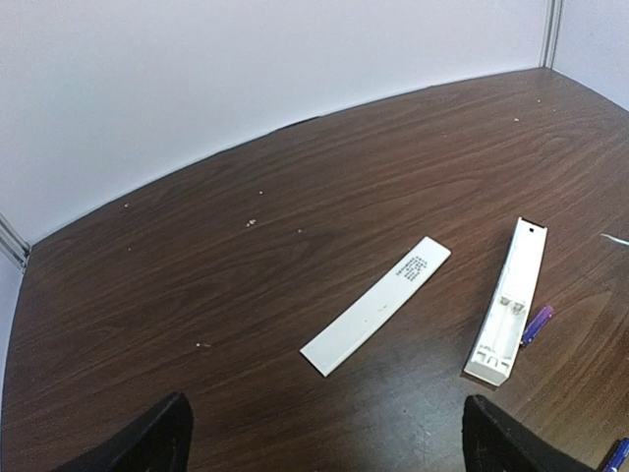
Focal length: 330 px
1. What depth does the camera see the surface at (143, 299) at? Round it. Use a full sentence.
Relative to the camera, the surface at (143, 299) sits at a depth of 12 in.
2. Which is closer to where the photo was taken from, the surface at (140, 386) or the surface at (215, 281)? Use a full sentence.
Of the surface at (140, 386) and the surface at (215, 281), the lower depth value goes to the surface at (140, 386).
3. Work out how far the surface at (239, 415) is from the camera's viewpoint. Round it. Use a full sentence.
The surface at (239, 415) appears at a camera distance of 8 in.
